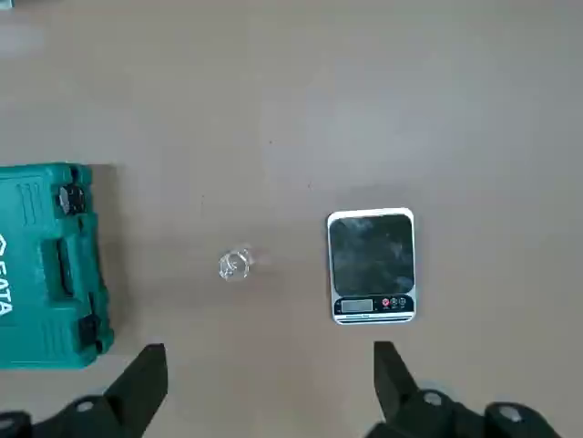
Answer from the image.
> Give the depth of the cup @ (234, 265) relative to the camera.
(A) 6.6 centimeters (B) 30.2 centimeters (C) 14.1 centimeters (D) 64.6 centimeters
D
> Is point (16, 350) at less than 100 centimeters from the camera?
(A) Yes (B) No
A
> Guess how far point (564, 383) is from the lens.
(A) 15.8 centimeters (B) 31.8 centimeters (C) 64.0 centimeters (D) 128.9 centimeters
C
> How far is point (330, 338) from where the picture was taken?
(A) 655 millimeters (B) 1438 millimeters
A
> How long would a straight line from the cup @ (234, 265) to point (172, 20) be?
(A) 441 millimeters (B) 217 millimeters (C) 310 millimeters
A
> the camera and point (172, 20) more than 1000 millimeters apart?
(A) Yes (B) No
B
